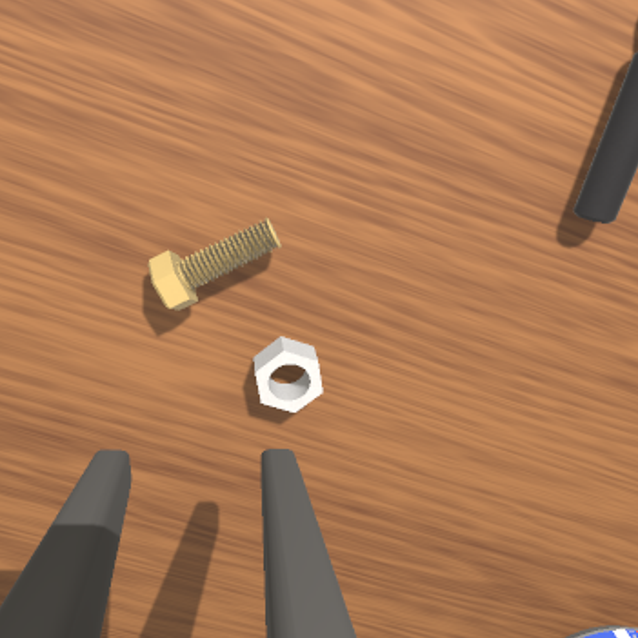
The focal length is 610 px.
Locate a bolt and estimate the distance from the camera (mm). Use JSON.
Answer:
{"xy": [208, 264], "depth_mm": 137}

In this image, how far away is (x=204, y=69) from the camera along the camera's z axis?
5.06 inches

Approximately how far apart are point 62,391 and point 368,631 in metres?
0.13

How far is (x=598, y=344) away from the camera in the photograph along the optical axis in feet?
0.56

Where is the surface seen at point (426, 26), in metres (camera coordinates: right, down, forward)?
(0.022, -0.062, 0.132)

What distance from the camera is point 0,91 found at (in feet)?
0.41

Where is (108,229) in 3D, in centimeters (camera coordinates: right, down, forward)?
(-5.0, -2.1, 13.9)

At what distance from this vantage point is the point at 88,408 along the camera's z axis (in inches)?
6.22

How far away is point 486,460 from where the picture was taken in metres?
0.18

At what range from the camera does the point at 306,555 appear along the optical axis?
0.09 metres

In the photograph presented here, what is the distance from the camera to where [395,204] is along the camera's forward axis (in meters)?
0.15

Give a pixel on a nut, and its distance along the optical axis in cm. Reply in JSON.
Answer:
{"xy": [293, 389], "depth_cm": 16.0}

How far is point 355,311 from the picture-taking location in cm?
15.8
